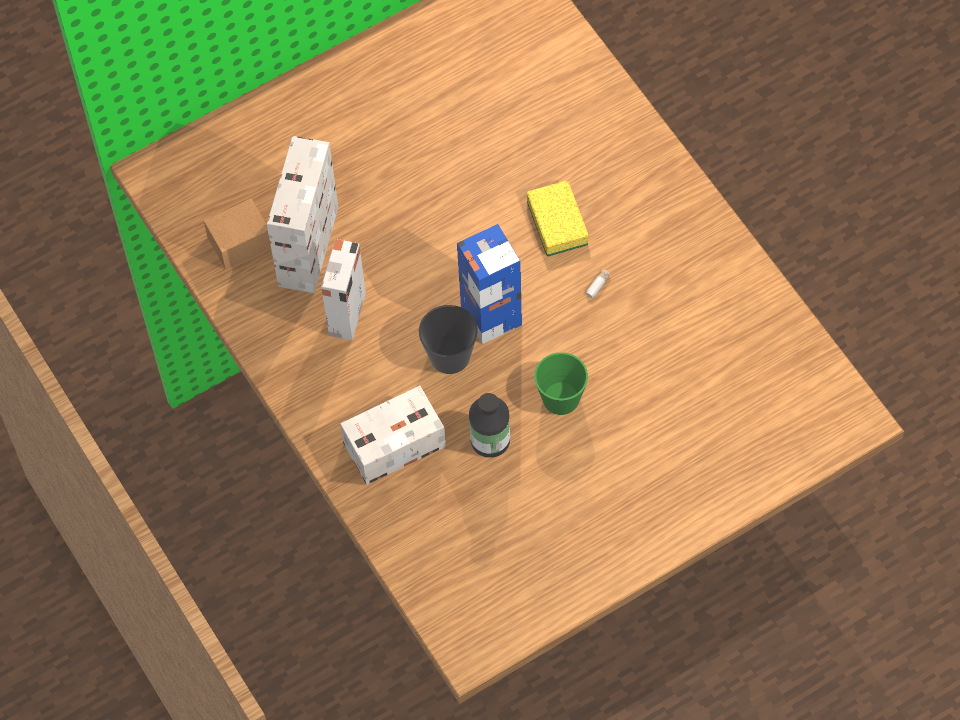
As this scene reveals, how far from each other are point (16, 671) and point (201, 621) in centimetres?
141.3

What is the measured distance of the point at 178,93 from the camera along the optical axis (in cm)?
433.6

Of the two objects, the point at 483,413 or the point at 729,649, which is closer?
the point at 483,413

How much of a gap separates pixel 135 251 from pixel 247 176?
35.8 cm

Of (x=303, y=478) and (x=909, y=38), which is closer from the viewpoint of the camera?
(x=303, y=478)

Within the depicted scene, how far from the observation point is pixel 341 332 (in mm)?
4224

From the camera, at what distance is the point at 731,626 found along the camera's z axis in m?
4.951

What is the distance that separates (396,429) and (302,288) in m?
0.315

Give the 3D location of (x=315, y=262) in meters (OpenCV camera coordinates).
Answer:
(-0.251, -0.149, 4.238)

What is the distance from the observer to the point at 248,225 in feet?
14.015

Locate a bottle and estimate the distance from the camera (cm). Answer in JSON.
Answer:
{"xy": [489, 426], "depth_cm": 406.1}

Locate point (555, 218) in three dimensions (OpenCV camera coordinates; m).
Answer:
(0.117, -0.219, 4.290)

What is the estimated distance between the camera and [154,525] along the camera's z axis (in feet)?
16.624

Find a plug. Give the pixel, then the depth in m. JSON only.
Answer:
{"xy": [597, 283], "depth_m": 4.258}

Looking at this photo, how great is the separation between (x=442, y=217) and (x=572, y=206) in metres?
0.205

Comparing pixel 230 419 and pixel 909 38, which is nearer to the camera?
pixel 230 419

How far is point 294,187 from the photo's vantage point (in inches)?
162.79

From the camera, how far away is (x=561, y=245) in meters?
4.278

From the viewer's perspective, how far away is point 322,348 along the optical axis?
423.5 centimetres
